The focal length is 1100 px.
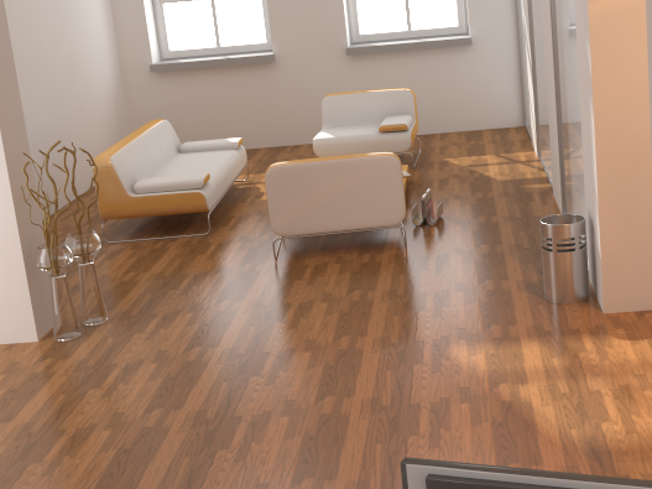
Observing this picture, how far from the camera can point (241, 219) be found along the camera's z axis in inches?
346

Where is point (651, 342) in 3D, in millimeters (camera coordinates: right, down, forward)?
(1590, 480, 5264)

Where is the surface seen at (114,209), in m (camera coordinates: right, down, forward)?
(-1.58, -0.26, 8.40)

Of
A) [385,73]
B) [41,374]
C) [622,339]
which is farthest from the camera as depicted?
[385,73]

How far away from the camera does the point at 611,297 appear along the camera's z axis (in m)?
5.70

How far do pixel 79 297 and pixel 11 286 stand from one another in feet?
2.84

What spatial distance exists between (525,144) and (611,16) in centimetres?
536

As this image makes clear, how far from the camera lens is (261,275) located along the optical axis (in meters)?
7.18

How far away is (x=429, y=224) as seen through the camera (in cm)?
795

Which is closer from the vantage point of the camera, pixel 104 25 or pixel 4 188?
pixel 4 188

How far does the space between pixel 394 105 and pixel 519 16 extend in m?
1.91

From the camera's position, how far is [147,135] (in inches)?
371

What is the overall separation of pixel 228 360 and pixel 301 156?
5759mm

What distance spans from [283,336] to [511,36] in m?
6.46

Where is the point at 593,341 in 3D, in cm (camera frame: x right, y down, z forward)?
(133, 48, 537)

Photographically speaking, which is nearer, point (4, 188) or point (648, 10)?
point (648, 10)

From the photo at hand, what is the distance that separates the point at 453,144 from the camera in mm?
11066

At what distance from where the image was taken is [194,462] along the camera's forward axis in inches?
181

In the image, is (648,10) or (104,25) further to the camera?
(104,25)

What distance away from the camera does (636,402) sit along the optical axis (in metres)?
4.62

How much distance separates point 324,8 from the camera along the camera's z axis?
38.0 feet

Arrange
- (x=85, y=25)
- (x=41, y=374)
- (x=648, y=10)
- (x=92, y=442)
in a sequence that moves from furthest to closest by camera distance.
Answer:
(x=85, y=25)
(x=41, y=374)
(x=92, y=442)
(x=648, y=10)

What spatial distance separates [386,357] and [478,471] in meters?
3.79
